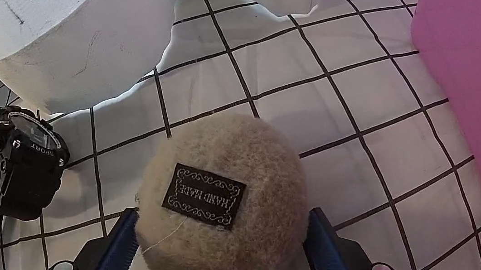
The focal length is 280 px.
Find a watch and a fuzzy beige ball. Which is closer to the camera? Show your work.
Watch: pixel (18, 170), depth ≈ 11.0 cm
Fuzzy beige ball: pixel (222, 215), depth ≈ 8.8 cm
Depths: 8.8 < 11.0
Closer to the camera: fuzzy beige ball
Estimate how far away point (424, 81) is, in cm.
13.7
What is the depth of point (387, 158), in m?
0.126
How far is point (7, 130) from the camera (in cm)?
11.0
